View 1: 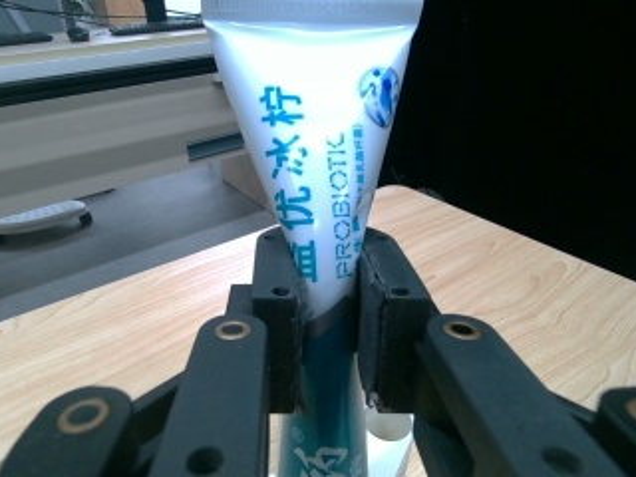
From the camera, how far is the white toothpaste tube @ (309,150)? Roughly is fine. The white toothpaste tube @ (309,150) sits about 8 centimeters away.
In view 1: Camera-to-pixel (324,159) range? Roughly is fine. Pixel (324,159) sits about 8 centimeters away.
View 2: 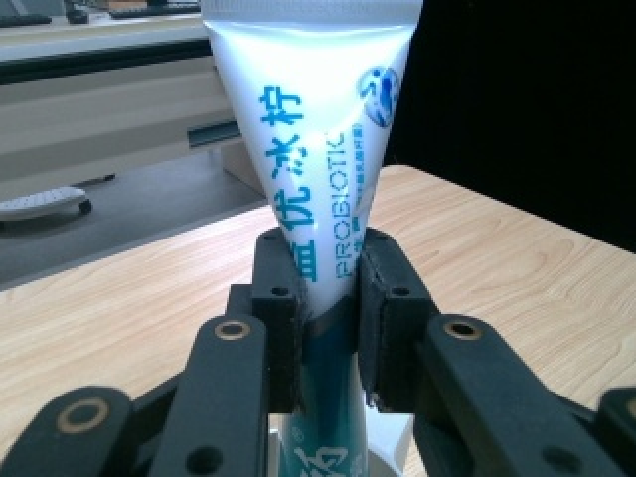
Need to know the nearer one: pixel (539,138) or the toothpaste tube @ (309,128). The closer one is the toothpaste tube @ (309,128).
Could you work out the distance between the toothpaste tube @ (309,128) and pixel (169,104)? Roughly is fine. I get 131 centimeters.
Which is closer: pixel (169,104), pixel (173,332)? The closer one is pixel (173,332).
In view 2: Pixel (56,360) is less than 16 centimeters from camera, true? No
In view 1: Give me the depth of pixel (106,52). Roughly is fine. The camera is 97 centimeters from pixel (106,52).
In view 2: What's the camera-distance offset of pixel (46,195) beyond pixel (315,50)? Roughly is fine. Close to 147 centimeters.
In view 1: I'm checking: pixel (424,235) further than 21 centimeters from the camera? Yes
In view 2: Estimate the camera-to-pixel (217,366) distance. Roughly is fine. Roughly 6 centimeters from the viewpoint.
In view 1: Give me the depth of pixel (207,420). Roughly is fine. About 5 centimeters from the camera.
